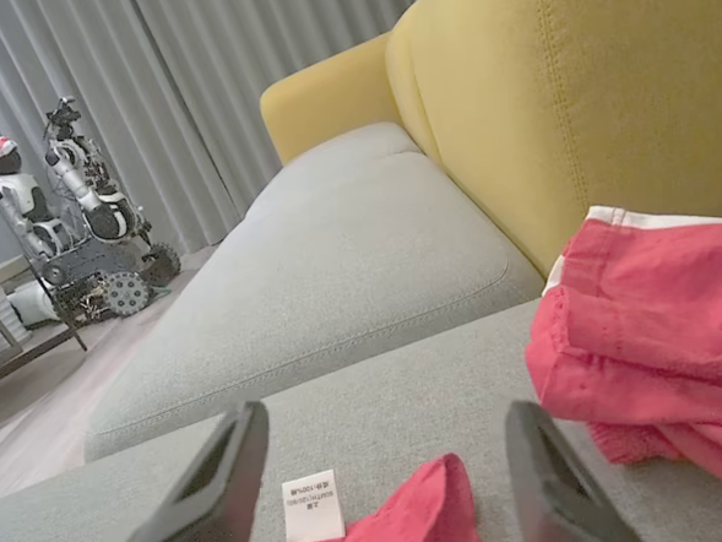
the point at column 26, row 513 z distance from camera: 0.43 m
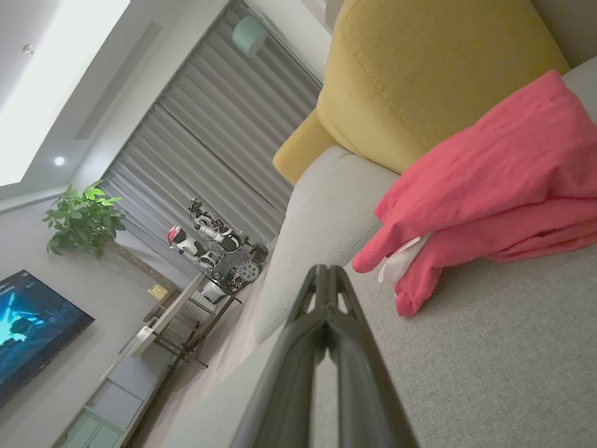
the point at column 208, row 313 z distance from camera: 3.37 m
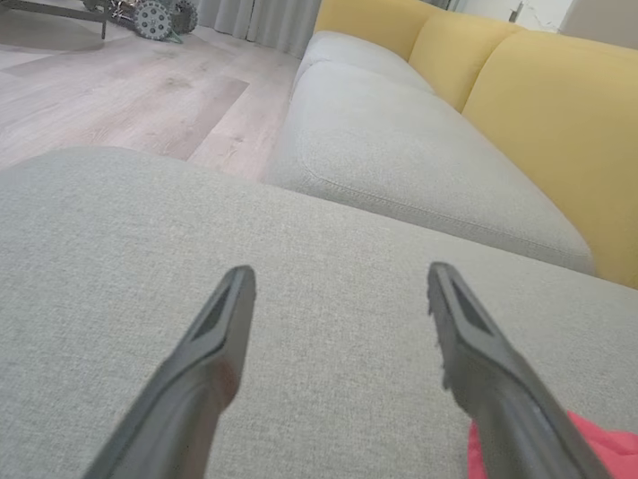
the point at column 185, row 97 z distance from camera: 1.80 m
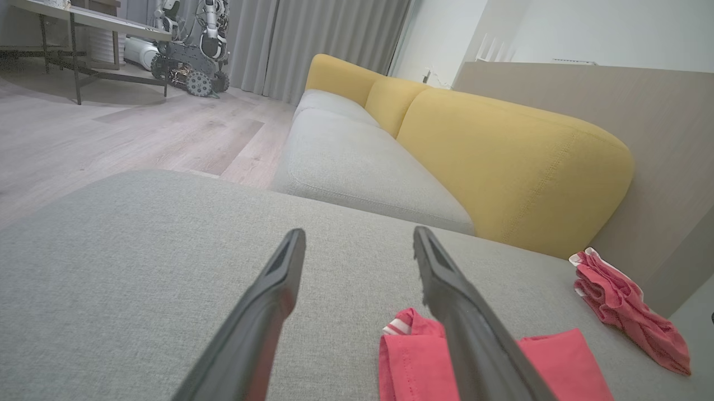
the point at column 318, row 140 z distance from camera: 0.91 m
